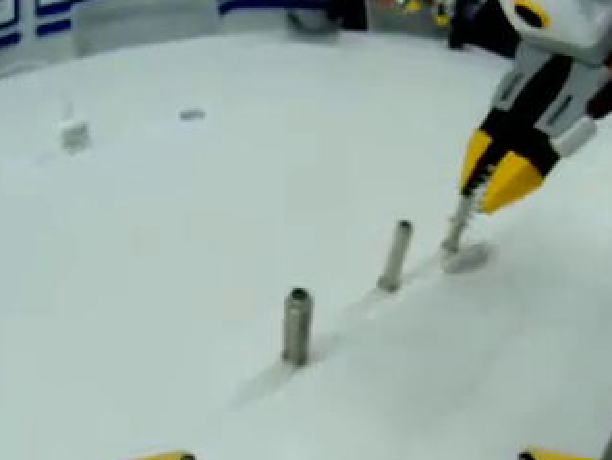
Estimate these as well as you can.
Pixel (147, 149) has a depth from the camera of 0.461 m.
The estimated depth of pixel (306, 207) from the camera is 0.389 m.
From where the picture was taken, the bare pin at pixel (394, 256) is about 0.290 m away.
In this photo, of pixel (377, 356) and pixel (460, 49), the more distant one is pixel (460, 49).
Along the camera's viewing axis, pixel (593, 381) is 0.243 m out.
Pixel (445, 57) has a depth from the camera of 1.235 m.
